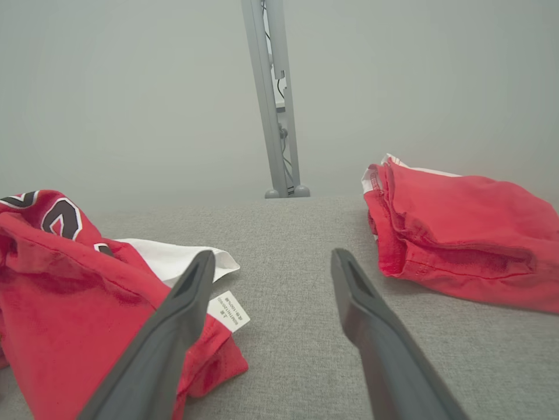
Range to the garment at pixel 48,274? Approximately 17 cm.
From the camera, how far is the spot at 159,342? Approximately 7 cm.
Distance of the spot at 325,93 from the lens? Approximately 62 cm.
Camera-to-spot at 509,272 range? Approximately 20 cm.
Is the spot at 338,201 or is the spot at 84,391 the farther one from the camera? The spot at 338,201.
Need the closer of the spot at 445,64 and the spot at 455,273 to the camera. The spot at 455,273.
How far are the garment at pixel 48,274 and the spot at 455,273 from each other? Approximately 27 cm.
